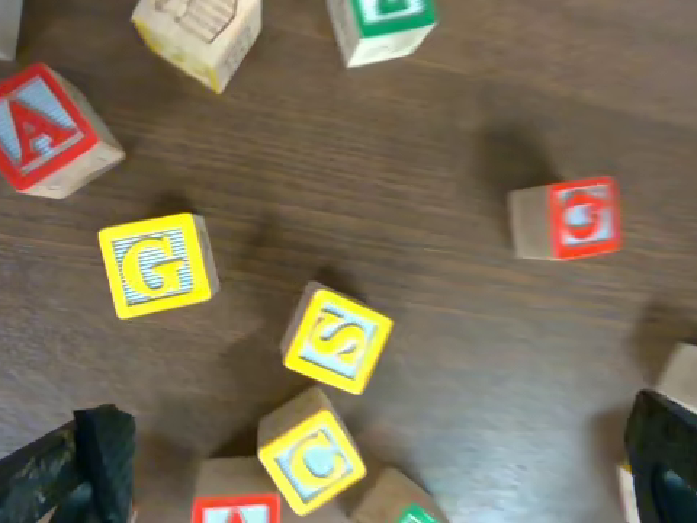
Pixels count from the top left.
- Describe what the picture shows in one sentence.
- Wooden alphabet blocks with red, yellow and green faces lie on a dark brown wood-grain surface, with dark gripper fingers at the lower left and right edges.
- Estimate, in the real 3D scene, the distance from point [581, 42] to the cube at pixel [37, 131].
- 22.4 centimeters
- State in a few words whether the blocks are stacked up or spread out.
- Spread out, not stacked
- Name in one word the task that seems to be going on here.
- Sorting
